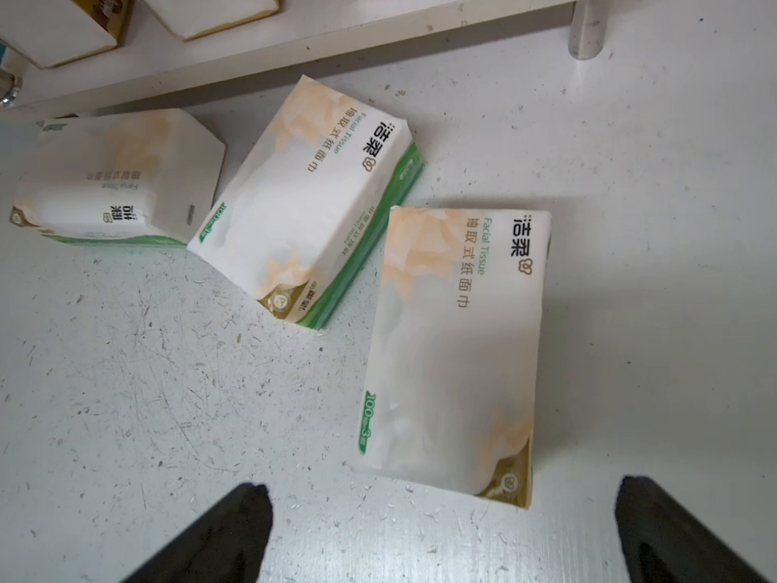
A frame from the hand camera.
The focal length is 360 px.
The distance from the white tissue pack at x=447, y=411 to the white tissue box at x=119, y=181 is 0.283 metres.
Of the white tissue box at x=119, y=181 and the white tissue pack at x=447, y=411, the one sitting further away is the white tissue box.
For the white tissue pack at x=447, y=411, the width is 0.085 metres.
